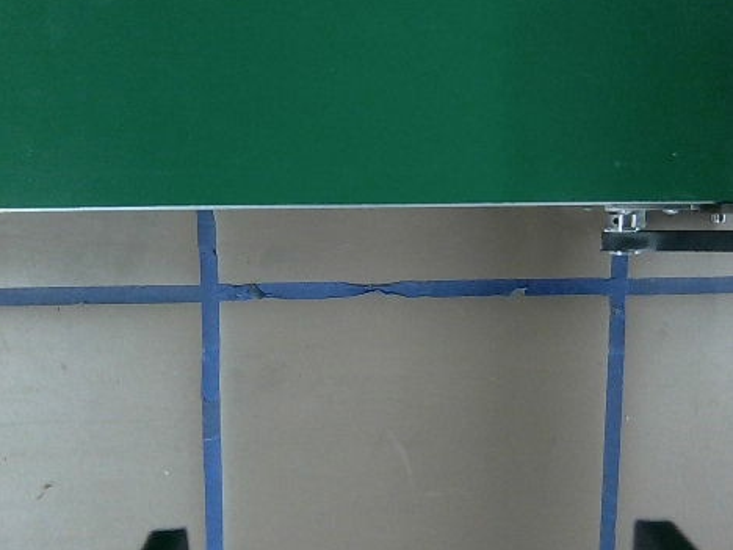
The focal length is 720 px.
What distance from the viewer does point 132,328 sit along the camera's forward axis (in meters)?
0.409

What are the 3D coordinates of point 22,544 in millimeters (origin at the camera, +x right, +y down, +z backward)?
(-200, 157, -417)

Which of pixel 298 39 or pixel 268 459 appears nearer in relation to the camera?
pixel 298 39

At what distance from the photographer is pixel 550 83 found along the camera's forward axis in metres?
0.346

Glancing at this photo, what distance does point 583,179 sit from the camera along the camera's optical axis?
13.82 inches

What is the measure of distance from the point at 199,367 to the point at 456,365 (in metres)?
0.150

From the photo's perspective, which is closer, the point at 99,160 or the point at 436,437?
the point at 99,160

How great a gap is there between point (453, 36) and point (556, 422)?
0.773ft

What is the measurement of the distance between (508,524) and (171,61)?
1.067ft

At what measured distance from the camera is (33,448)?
411mm

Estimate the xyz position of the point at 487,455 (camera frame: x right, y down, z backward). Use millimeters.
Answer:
(73, 108, -437)

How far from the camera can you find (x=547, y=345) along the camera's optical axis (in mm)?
433

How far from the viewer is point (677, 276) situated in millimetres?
435

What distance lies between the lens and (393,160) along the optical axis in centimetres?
34.1

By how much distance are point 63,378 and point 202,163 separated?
0.165 metres

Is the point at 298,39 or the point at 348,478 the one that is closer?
the point at 298,39

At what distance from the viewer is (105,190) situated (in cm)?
32.9

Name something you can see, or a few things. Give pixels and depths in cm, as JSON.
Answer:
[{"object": "brown table", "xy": [397, 452], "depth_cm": 43.1}]
